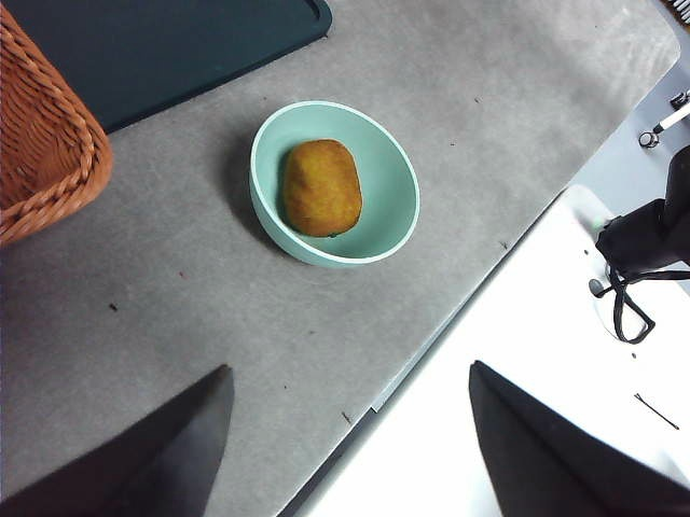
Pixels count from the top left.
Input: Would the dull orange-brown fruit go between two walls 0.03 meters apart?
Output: No.
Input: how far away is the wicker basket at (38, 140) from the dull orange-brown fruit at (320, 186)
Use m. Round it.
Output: Approximately 0.16 meters.
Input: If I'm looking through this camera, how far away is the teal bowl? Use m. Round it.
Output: Approximately 0.36 meters.
